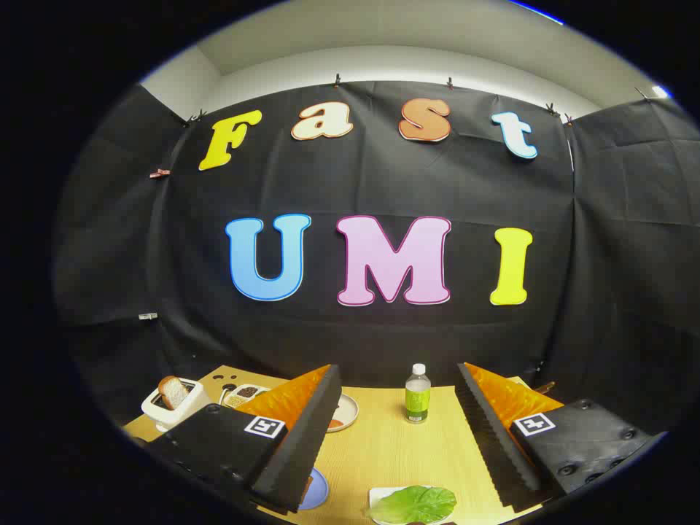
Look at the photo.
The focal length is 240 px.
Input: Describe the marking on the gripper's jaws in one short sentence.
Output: Each jaw has a square black-and-white marker on it.
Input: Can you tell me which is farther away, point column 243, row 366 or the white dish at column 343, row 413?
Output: The more distant is point column 243, row 366.
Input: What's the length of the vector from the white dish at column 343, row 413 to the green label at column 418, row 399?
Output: About 9.6 inches, straight-line.
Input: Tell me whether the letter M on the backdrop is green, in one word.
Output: No
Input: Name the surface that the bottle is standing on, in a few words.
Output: A light wooden tabletop.
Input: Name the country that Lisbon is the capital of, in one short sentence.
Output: Lisbon is the capital of Portugal.
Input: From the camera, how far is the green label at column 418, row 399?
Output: It's roughly 18.0 inches from the lens.
